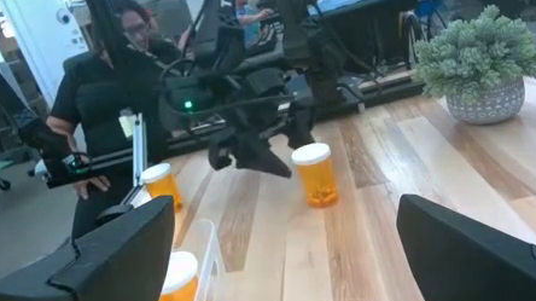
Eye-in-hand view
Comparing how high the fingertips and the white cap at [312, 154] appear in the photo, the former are lower.
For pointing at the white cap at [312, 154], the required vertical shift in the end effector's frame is down.
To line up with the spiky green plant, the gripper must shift right.
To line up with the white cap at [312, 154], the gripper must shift right.
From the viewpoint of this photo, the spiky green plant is 0.452 m away.
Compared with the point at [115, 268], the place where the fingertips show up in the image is higher.
